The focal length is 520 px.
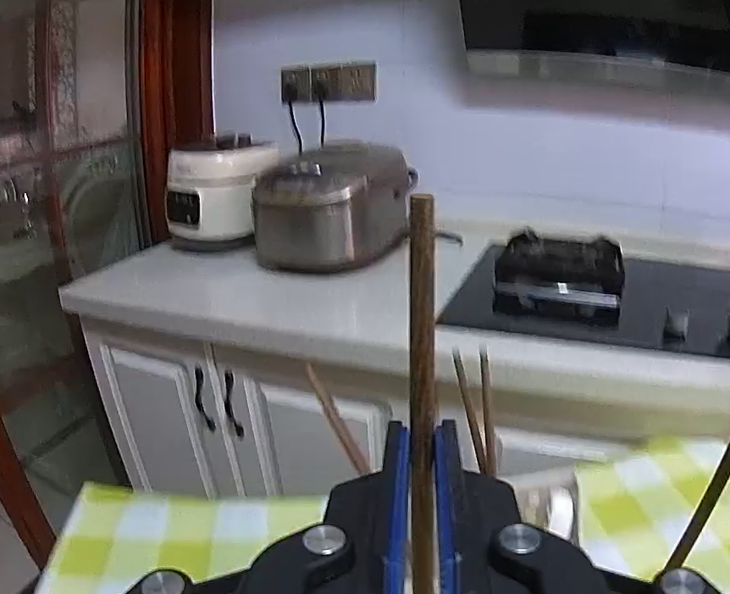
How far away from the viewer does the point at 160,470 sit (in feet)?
3.495

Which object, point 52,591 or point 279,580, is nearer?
point 279,580

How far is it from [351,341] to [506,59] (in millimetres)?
660

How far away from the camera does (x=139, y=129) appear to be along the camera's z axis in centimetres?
128.7

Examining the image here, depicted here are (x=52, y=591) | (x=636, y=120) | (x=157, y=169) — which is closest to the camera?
(x=52, y=591)

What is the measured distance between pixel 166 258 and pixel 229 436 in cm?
44.9

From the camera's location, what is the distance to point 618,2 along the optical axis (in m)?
0.757

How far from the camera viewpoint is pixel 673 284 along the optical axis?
0.831m

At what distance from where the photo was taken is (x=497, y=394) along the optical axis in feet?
2.177

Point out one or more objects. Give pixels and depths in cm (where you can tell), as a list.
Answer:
- black hob [662, 311]
- white counter [254, 295]: 88.1 cm
- brown wooden chopstick [422, 330]
- white utensil basket [555, 502]: 33.7 cm
- green checked tablecloth [144, 541]: 47.1 cm

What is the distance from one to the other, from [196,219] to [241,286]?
24.9cm

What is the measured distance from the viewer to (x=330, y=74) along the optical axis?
1.201 meters

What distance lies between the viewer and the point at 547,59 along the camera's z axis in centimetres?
91.2

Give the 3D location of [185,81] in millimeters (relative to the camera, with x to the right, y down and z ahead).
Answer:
(-508, -593, 1309)

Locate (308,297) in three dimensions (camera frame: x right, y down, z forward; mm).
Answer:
(-92, 1, 850)

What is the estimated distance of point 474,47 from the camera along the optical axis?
0.944 m

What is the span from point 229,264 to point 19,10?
0.788 m

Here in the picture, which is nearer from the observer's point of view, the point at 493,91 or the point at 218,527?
the point at 218,527
